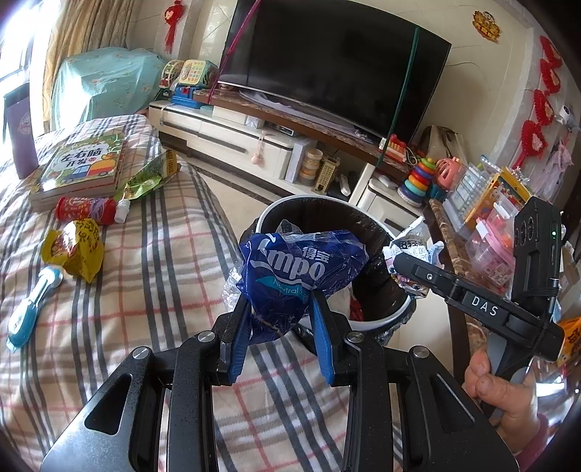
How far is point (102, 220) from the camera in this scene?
199 mm

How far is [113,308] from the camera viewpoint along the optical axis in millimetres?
148

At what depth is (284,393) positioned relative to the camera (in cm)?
14.4

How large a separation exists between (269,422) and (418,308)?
2.154 feet

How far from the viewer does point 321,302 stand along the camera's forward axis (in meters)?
0.10

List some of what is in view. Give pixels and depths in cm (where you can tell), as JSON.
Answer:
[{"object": "blue brush", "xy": [31, 309]}, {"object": "round bin", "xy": [377, 320]}, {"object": "green wrapper", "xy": [145, 179], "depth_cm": 25.7}, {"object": "crumpled blue tissue wrapper", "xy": [301, 268], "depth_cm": 11.3}, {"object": "red can", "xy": [85, 210]}, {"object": "yellow snack bag", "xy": [78, 250]}]

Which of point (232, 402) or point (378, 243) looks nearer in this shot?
point (232, 402)

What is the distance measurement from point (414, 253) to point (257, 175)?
1111mm

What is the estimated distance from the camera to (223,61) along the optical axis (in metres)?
0.98

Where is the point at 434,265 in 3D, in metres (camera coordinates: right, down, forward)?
(0.128, 0.023, 0.152)

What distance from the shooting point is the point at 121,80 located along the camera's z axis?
0.98m

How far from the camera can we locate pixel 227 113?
1.11 meters

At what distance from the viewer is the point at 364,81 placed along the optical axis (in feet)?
2.81

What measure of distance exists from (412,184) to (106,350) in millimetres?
1137

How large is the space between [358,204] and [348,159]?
1.206 ft

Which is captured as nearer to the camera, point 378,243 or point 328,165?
point 378,243

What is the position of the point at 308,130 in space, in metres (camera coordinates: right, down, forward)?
(0.139, -0.517, 0.976)

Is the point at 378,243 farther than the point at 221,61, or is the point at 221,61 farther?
the point at 221,61
